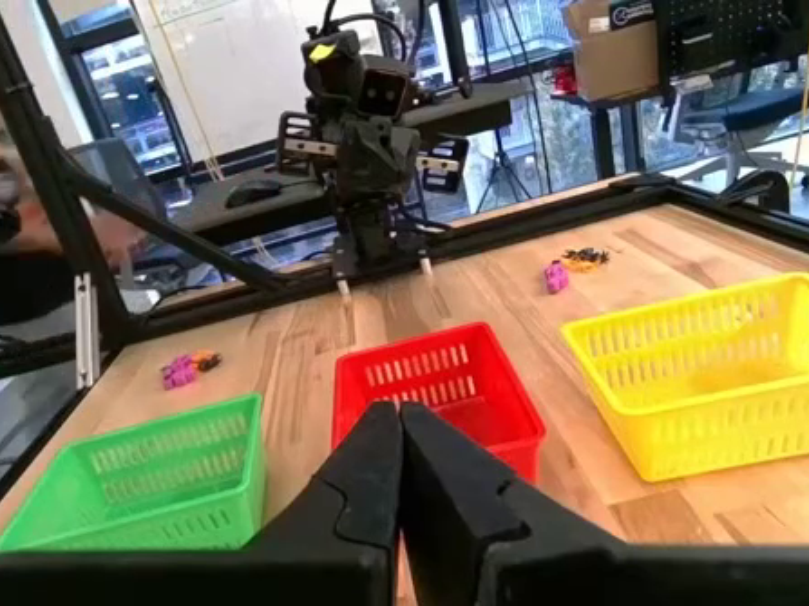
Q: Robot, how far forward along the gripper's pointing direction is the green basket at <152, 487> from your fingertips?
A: About 0.267 metres along the axis.
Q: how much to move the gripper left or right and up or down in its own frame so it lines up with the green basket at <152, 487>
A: Go 0.156 metres to the left and 0.210 metres down.
